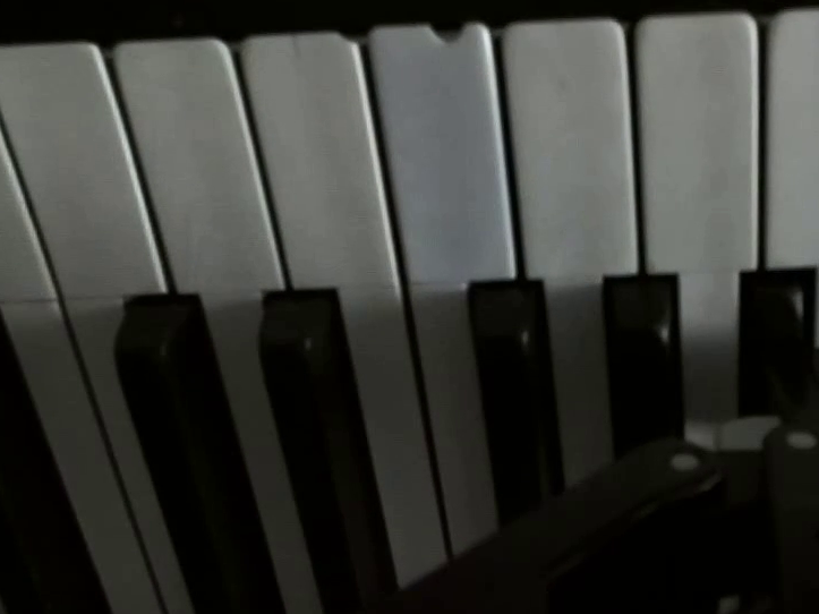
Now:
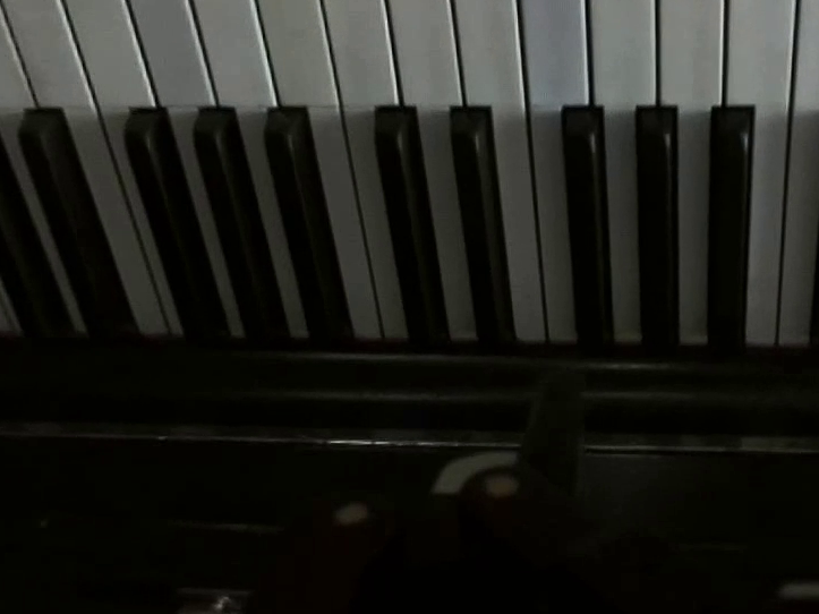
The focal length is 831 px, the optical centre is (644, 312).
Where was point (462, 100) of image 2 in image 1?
[284, 279]
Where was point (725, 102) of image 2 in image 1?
[764, 263]
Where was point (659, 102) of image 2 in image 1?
[645, 268]
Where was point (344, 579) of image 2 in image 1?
on the gripper
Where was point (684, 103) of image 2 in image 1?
[690, 268]
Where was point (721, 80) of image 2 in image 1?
[755, 226]
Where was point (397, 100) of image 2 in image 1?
[163, 284]
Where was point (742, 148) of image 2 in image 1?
[797, 340]
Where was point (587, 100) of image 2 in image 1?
[513, 269]
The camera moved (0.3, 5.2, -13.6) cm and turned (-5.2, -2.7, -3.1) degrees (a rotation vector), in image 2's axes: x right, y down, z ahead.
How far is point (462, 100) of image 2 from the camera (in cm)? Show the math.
Match in image 1: (284, 279)
Lens distortion: small
Corrected for the turn = (284, 279) rotated by (5.2, 2.7, 3.1) degrees = (331, 186)
Shift in x = 331 - 462 = -131 px
Pixels from centre = 331 - 644 = -313 px
Depth = (focal length × move right - pixels from centre × move ahead) / shift = (831 × 0.3 - (-313) × (-13.6)) / (-131) = (249.3 - 4256.8) / (-131) = -4007.5 / (-131) = 30.6 cm
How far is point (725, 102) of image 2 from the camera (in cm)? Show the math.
Match in image 1: (764, 263)
Lens distortion: small
Corrected for the turn = (764, 263) rotated by (5.2, 2.7, 3.1) degrees = (810, 194)
Shift in y = 194 - 102 = 92 px
Pixels from centre = 194 - 312 = -118 px
Depth = (focal length × move down - pixels from centre × move ahead) / shift = (831 × 5.2 - (-118) × (-13.6)) / 92 = (4321.2 - 1604.8) / 92 = 2716.4 / 92 = 29.5 cm
